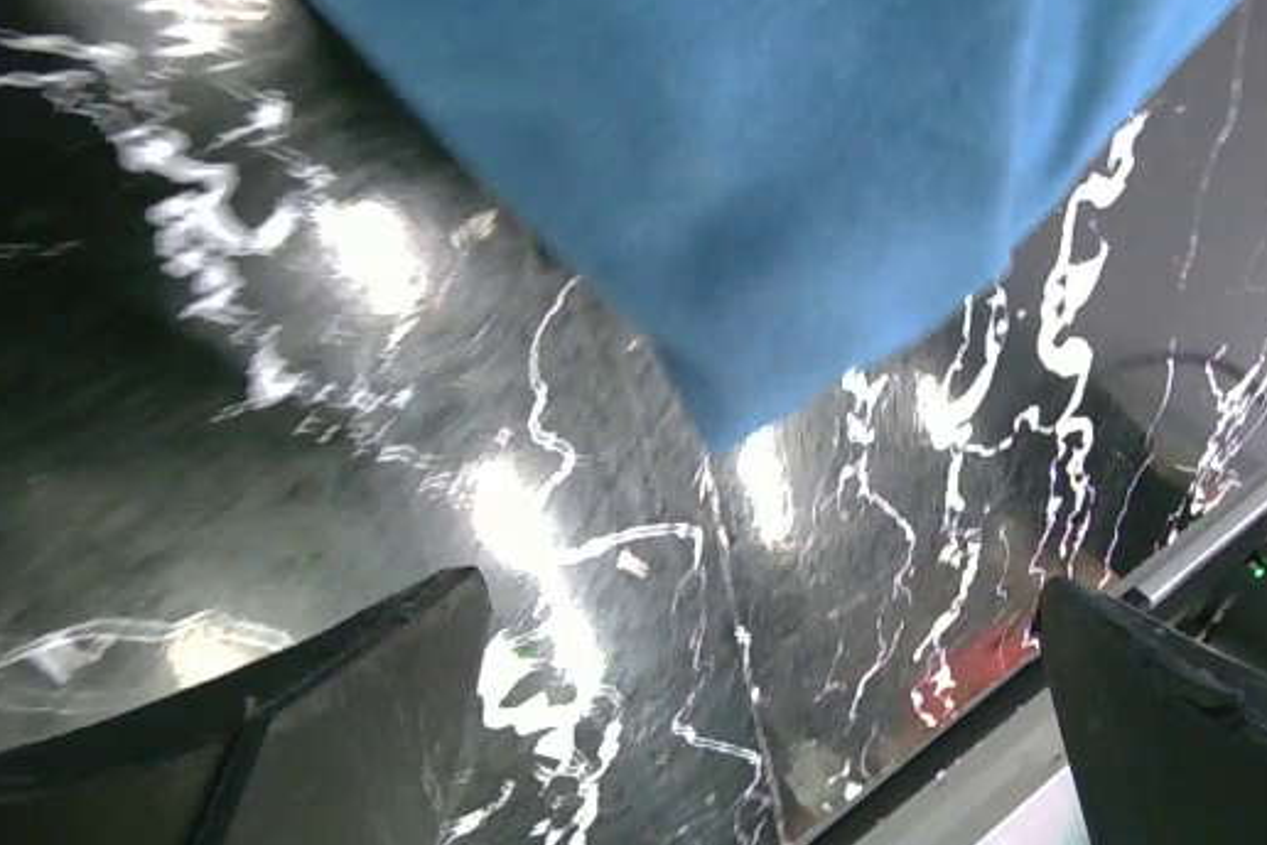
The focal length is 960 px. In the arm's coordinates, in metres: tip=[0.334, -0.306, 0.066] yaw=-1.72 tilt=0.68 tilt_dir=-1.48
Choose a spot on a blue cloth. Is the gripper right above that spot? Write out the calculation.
Blue cloth: at (639, 84)
Where the gripper would land: (599, 421)
Offset right in the image ≈ 0.001 m
Offset up in the image ≈ 0.070 m
Image right, in the arm's axes = (cos(yaw), sin(yaw)) = (cos(-1.72), sin(-1.72)) = (-0.149, -0.989)
Image up, in the arm's axes = (-sin(yaw), cos(yaw)) = (0.989, -0.149)
Move = offset right × image right + offset up × image up = 0.001 × (-0.149, -0.989) + 0.070 × (0.989, -0.149) = (0.069, -0.011) m
Goal = tip + move = (0.334, -0.306) + (0.069, -0.011) = (0.403, -0.317) m
Distance to move = √(0.069² + (-0.011)²) = 0.070 m
Lined up (within 0.02 m)? 0.070 ≥ 0.02, so no
